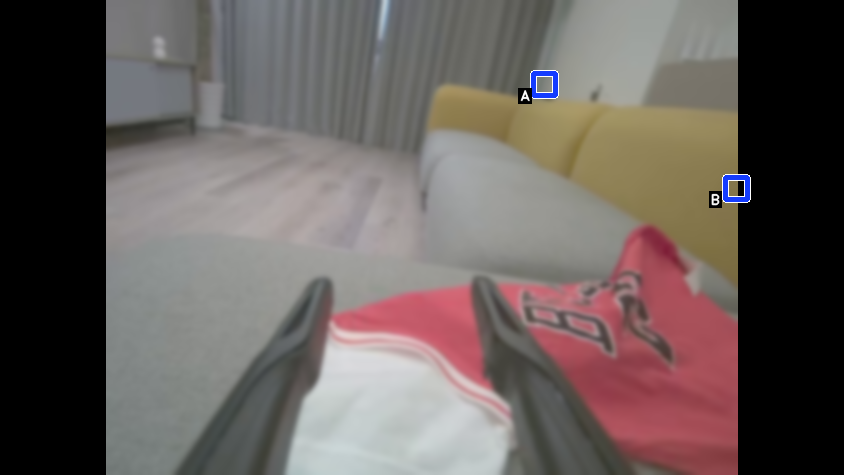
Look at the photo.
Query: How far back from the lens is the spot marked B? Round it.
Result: approx. 0.8 meters
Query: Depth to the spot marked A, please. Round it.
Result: approx. 3.2 meters
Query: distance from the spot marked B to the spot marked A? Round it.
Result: approx. 2.6 meters
